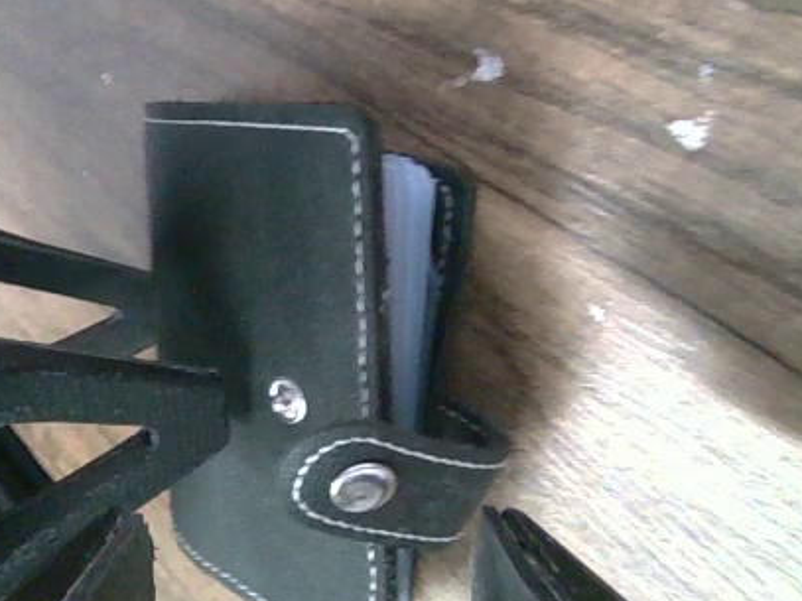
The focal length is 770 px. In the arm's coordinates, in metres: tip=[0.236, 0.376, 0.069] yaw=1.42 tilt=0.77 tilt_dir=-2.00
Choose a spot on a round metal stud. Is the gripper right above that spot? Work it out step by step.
Round metal stud: pixel (363, 485)
Where the gripper would land: (453, 466)
Gap right in the picture ≈ -0.009 m
Gap up in the picture ≈ -0.002 m
Picture right, in the arm's axes = (cos(yaw), sin(yaw)) = (cos(1.42), sin(1.42)) = (0.150, 0.989)
Picture up, in the arm's axes = (-sin(yaw), cos(yaw)) = (-0.989, 0.150)
Move = gap right × picture right + gap up × picture up = -0.009 × (0.150, 0.989) + (-0.002) × (-0.989, 0.150) = (0.001, -0.009) m
Goal = tip + move = (0.236, 0.376) + (0.001, -0.009) = (0.237, 0.367) m
Length of the move = √(0.001² + (-0.009)²) = 0.009 m
Lined up (within 0.02 m)? 0.009 < 0.02, so yes
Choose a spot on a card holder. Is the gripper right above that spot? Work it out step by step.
Card holder: pixel (267, 209)
Where the gripper would land: (453, 466)
Gap right in the picture ≈ -0.036 m
Gap up in the picture ≈ 0.036 m
Picture right, in the arm's axes = (cos(yaw), sin(yaw)) = (cos(1.42), sin(1.42)) = (0.150, 0.989)
Picture up, in the arm's axes = (-sin(yaw), cos(yaw)) = (-0.989, 0.150)
Move = gap right × picture right + gap up × picture up = -0.036 × (0.150, 0.989) + 0.036 × (-0.989, 0.150) = (-0.041, -0.030) m
Goal = tip + move = (0.236, 0.376) + (-0.041, -0.030) = (0.195, 0.346) m
Length of the move = √((-0.041)² + (-0.030)²) = 0.051 m
Lined up (within 0.02 m)? 0.051 ≥ 0.02, so no
